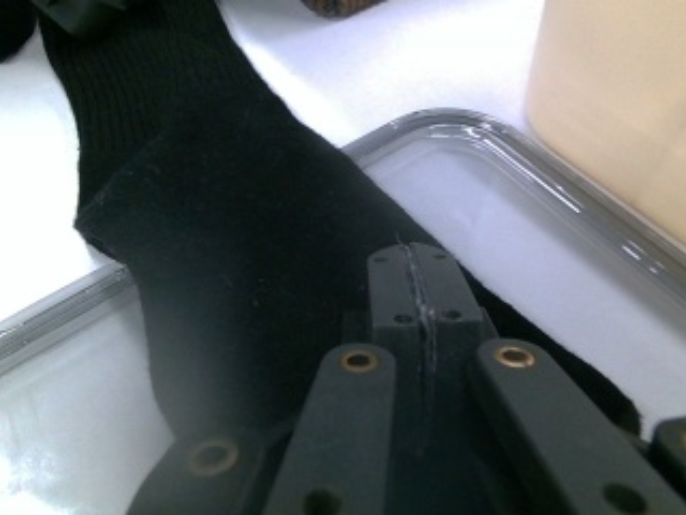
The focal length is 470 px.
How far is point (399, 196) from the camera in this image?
0.145 meters

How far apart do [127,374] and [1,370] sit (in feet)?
0.113

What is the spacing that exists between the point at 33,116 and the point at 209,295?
128 millimetres

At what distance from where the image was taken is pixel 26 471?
108 millimetres

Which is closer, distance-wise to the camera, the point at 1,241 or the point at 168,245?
the point at 168,245

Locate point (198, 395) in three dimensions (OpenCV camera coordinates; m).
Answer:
(-0.029, 0.028, 0.096)

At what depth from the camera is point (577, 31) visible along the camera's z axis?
118 mm

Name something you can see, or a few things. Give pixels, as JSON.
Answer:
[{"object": "clear plastic tray", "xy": [511, 162]}]

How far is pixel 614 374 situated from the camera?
0.364 feet

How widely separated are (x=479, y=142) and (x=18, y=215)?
152mm

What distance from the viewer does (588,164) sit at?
13.8 centimetres

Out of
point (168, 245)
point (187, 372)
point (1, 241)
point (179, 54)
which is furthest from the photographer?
point (179, 54)

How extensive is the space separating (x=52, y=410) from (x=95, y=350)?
1.6 centimetres

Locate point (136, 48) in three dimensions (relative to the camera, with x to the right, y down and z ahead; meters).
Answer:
(-0.079, -0.080, 0.181)

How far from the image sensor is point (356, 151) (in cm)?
15.6

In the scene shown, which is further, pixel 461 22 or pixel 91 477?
pixel 461 22

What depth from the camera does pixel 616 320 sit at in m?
0.118

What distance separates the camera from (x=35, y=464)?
4.29 inches
